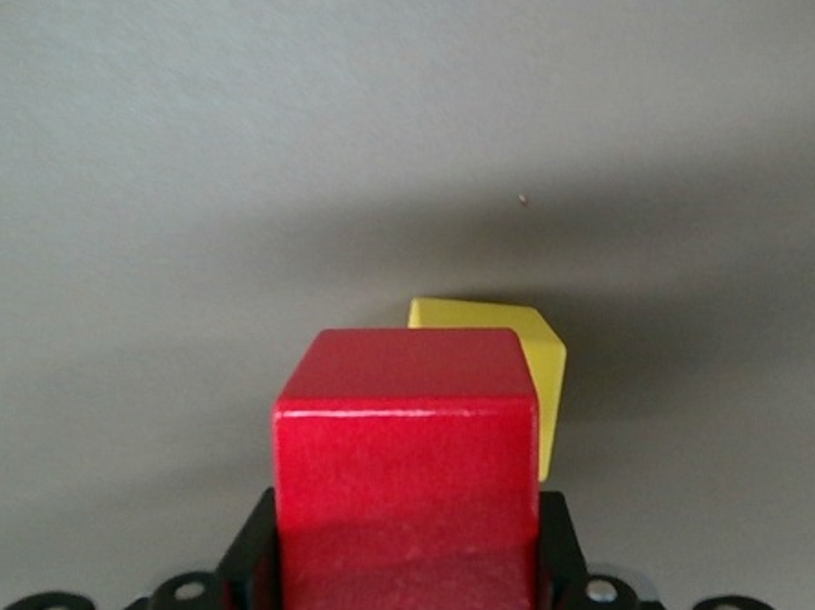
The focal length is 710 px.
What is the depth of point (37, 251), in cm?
25.5
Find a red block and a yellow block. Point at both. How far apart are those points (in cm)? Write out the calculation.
Red block: pixel (404, 426), depth ≈ 13.5 cm
Yellow block: pixel (543, 347), depth ≈ 23.8 cm
Difference in the image plane ≈ 3.9 cm
Depth difference = 23.8 - 13.5 = 10.3 cm
Total distance = √(difference in the image plane² + depth difference²) = √(3.9² + 10.3²) = 11.0 cm
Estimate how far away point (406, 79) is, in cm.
25.6
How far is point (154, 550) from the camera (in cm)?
28.3
